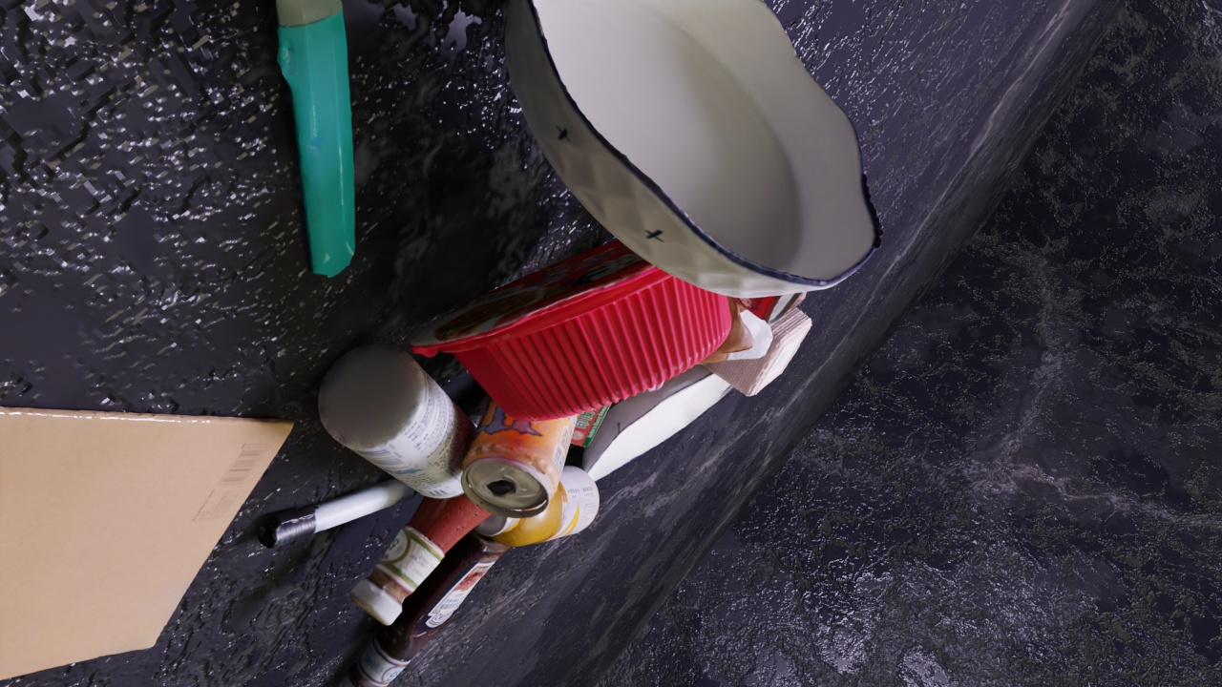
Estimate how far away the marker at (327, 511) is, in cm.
56.1
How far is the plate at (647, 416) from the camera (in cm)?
95.6
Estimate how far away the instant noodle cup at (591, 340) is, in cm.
48.2
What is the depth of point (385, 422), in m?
0.49
